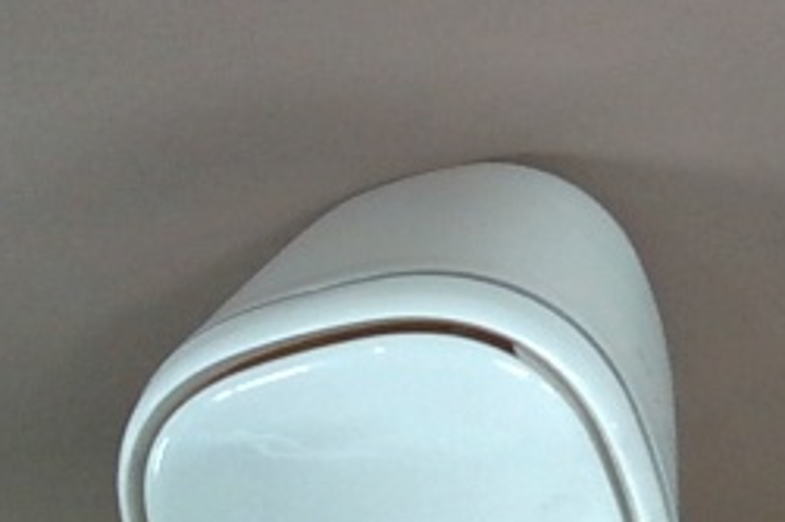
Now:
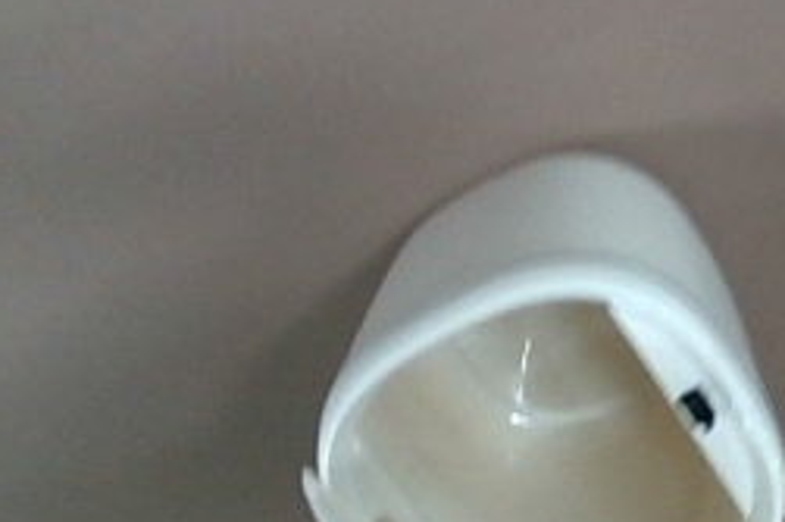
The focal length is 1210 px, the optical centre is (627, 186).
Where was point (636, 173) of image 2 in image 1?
[595, 206]
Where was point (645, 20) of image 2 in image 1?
[648, 35]
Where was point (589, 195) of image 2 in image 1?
[531, 217]
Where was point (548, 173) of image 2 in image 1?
[496, 180]
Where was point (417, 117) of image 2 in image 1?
[368, 84]
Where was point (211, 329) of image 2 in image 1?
[86, 269]
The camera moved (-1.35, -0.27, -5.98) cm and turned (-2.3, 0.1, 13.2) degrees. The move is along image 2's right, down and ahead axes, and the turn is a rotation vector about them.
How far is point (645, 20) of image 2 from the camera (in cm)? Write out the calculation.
Match in image 1: (648, 35)
Lens distortion: small
Without the rotation = (648, 35) rotated by (2.3, -0.1, -13.2) degrees = (605, -15)
Shift in x = 605 - 645 = -40 px
Pixels from centre = 605 - 627 = -22 px
Depth = (focal length × move right - pixels from centre × move ahead) / shift = (1210 × (-1.35) - (-22) × (-5.98)) / (-40) = (-1633.5 - 131.56) / (-40) = -1765.06 / (-40) = 44.1 cm
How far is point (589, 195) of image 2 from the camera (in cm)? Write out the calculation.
Match in image 1: (531, 217)
Lens distortion: small
Without the rotation = (531, 217) rotated by (2.3, -0.1, -13.2) degrees = (533, 190)
Shift in x = 533 - 589 = -56 px
Pixels from centre = 533 - 627 = -94 px
Depth = (focal length × move right - pixels from centre × move ahead) / shift = (1210 × (-1.35) - (-94) × (-5.98)) / (-56) = (-1633.5 - 562.12) / (-56) = -2195.62 / (-56) = 39.2 cm
